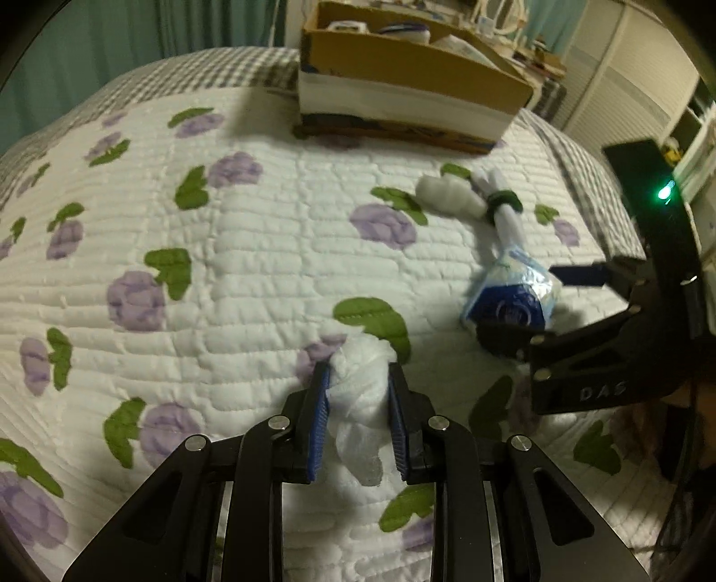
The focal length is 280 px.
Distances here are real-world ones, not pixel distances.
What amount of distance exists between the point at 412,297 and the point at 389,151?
0.16 metres

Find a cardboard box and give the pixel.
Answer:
(403,57)

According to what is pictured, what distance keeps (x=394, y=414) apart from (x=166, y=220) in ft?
0.62

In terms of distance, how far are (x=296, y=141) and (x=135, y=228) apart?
0.16m

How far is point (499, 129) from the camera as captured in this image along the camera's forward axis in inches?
8.77

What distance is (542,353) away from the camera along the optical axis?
0.343 feet

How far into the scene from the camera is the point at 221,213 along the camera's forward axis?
0.539 ft

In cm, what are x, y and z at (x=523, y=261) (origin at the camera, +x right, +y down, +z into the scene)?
(11.8, -2.8, 16.7)

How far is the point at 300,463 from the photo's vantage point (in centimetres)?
6.2

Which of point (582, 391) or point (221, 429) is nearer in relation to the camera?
point (582, 391)

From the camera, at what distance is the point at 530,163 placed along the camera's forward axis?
0.878 ft

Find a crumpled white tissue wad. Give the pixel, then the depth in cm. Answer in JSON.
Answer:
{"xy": [360, 390], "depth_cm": 9.9}

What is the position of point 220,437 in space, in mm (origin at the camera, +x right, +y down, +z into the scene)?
(-71, 71, 119)

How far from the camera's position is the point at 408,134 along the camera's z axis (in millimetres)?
238

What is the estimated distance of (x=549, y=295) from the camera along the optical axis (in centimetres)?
15.7

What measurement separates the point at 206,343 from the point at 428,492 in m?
0.15

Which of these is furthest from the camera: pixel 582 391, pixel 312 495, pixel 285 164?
pixel 285 164

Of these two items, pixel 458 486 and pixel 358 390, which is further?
pixel 358 390

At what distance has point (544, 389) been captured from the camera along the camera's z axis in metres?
0.09
